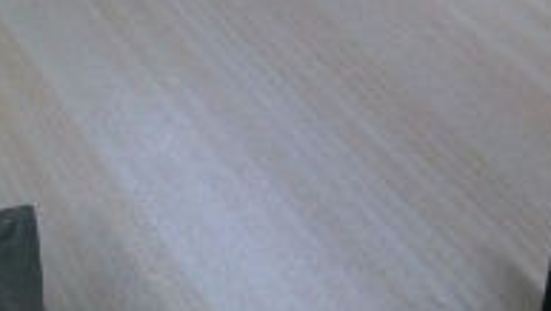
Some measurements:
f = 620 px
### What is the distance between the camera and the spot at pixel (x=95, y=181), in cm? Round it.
The depth is 11 cm.

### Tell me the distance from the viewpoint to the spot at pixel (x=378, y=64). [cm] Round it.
I'd say 13 cm.

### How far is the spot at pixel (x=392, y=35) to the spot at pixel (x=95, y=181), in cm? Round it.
Close to 7 cm.

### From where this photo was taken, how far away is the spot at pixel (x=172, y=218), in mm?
The spot at pixel (x=172, y=218) sits about 112 mm away.

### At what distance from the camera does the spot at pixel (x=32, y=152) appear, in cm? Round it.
Estimated at 12 cm.

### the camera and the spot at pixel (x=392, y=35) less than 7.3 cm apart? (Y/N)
N

